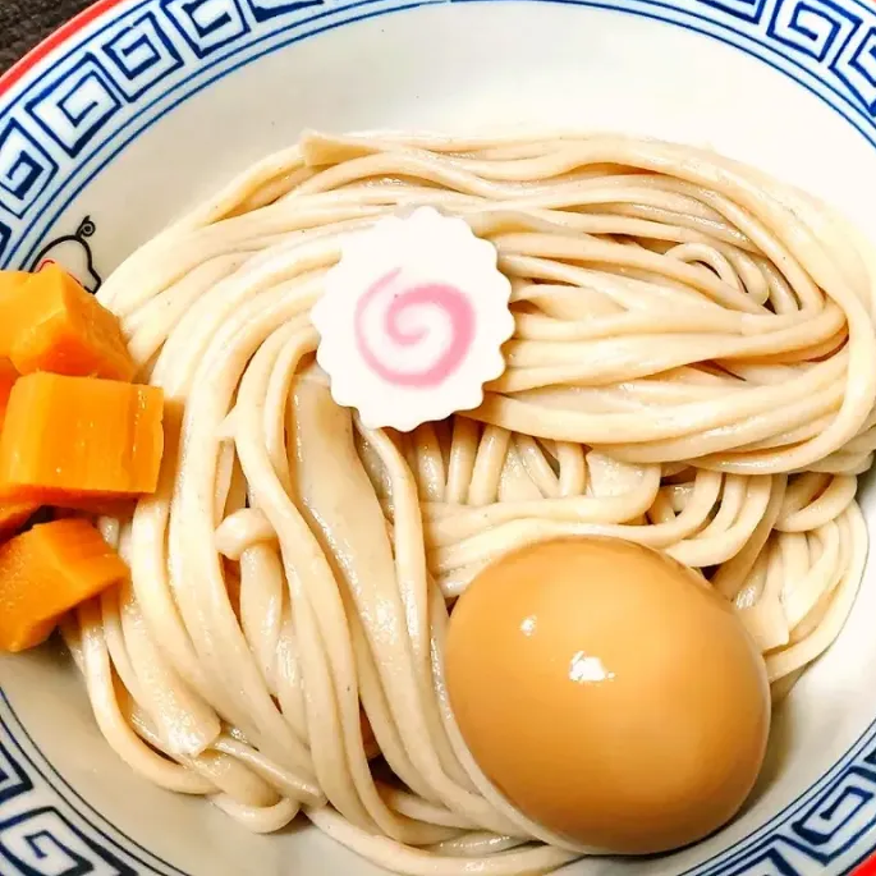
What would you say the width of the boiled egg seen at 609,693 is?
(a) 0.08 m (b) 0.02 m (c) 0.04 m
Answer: c
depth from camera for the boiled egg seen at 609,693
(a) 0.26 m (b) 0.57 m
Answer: a
